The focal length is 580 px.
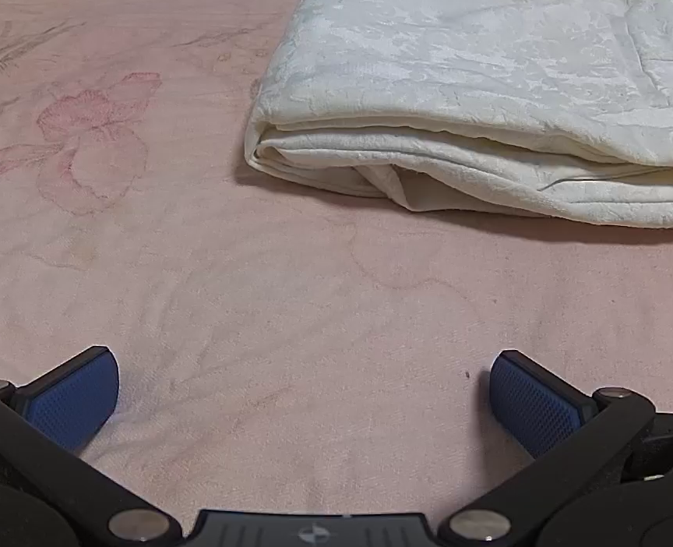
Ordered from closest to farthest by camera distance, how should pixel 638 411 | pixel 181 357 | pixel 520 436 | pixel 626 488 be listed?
pixel 626 488 → pixel 638 411 → pixel 520 436 → pixel 181 357

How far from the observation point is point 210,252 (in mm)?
193

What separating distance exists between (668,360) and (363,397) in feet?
0.33

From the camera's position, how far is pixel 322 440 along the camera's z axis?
0.488ft

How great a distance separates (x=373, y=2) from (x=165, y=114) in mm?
119

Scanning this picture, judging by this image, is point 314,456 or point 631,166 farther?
point 631,166

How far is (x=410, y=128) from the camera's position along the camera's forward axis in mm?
210

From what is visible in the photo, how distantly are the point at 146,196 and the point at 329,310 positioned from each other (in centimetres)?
8.4

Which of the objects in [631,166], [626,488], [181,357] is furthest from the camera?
[631,166]

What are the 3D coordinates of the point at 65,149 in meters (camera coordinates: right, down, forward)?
(-0.116, -0.052, 0.228)

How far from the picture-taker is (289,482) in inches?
5.51

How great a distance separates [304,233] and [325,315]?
3.8cm

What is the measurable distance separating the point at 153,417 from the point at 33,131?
0.16m

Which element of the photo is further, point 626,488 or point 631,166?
point 631,166

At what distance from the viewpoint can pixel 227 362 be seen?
16.4cm

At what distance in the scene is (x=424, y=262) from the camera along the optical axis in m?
0.20

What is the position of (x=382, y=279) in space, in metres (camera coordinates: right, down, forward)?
(0.015, 0.002, 0.192)

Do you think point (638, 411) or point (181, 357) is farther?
point (181, 357)

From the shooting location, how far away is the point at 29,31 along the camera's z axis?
31.4cm

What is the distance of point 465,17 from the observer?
27.5 centimetres

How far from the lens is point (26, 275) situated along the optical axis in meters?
0.18

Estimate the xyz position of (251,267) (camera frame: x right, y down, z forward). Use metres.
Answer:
(-0.028, -0.002, 0.190)

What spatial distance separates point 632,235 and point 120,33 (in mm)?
296
